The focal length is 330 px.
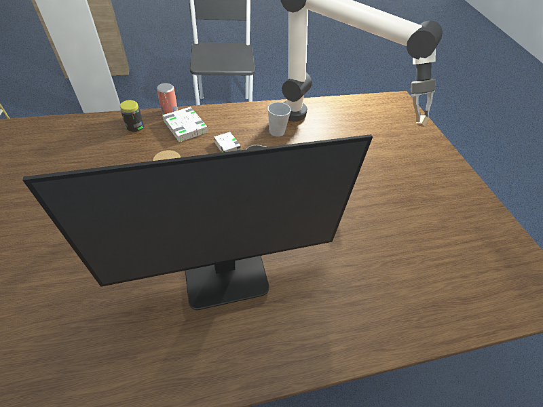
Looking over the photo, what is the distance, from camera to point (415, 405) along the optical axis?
4.702 ft

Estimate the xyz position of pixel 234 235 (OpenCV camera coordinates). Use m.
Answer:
(-0.088, 0.077, 0.790)

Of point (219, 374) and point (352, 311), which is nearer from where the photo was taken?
point (219, 374)

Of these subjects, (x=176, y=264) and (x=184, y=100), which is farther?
(x=184, y=100)

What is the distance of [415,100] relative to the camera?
1133 millimetres

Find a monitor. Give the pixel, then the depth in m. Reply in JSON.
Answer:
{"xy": [203, 214], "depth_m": 0.698}

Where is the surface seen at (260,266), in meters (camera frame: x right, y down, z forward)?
(-0.030, 0.181, 0.953)

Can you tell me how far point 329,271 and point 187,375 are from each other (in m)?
0.462

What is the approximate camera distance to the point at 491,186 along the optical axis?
2.345m

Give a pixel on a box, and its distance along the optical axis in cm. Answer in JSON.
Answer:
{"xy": [227, 142], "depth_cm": 126.0}

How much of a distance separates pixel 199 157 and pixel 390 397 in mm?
1427

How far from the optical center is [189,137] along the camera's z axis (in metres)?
1.296

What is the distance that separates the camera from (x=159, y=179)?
592 millimetres

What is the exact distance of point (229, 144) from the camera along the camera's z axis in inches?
49.34

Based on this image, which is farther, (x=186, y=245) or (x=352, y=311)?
(x=352, y=311)

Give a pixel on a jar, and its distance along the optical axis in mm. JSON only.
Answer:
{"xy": [132, 115], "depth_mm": 1242}

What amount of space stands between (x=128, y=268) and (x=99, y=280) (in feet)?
0.255

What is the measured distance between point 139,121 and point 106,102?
131.5 centimetres

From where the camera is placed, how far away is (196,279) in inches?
35.98

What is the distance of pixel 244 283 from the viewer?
0.916 meters
